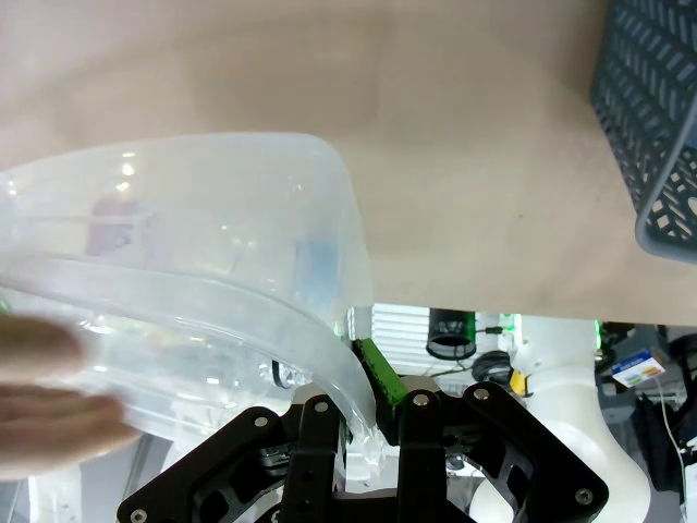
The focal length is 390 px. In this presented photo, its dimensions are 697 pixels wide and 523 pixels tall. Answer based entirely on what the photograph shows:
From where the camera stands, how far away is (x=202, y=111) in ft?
0.940

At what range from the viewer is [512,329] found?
0.593 m

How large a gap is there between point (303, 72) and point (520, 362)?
507 mm

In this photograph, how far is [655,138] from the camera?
5.19 inches

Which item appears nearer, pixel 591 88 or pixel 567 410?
pixel 591 88

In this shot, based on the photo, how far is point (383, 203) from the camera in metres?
0.334

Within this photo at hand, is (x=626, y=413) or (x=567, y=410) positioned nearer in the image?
(x=567, y=410)

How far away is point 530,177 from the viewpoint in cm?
28.3

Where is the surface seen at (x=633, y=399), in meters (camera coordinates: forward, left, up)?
(1.837, -1.693, -0.775)

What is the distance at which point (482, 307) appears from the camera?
0.424 meters

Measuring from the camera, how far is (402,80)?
9.61 inches

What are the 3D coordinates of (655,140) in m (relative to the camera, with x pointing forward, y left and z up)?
(0.132, -0.137, 0.058)

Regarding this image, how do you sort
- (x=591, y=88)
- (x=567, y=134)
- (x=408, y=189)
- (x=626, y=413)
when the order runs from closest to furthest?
(x=591, y=88), (x=567, y=134), (x=408, y=189), (x=626, y=413)

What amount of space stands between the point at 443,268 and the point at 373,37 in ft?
0.763

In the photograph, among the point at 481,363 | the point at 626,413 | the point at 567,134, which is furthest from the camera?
the point at 626,413

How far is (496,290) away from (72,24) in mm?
478

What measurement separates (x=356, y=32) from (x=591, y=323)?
51.8cm

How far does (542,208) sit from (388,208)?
0.134 metres

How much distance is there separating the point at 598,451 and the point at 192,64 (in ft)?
1.942

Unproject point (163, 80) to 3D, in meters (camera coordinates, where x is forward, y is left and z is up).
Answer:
(0.265, 0.147, 0.150)

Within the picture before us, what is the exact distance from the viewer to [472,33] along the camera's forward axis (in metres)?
0.209

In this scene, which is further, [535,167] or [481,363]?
[481,363]

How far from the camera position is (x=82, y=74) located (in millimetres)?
262
